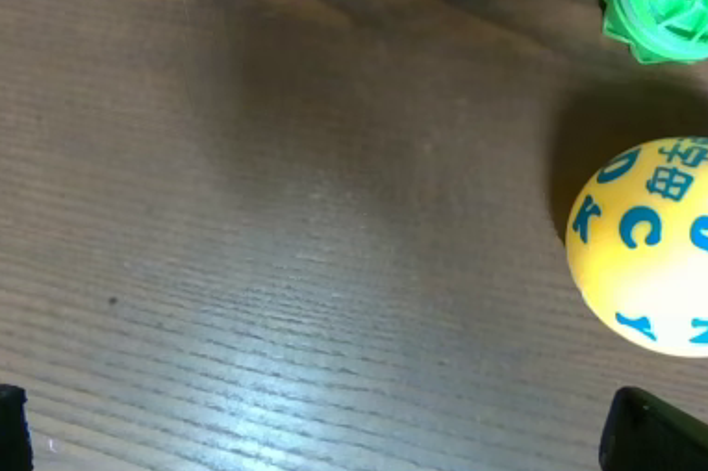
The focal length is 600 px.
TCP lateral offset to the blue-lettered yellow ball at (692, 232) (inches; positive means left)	-4.0
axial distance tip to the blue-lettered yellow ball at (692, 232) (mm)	68
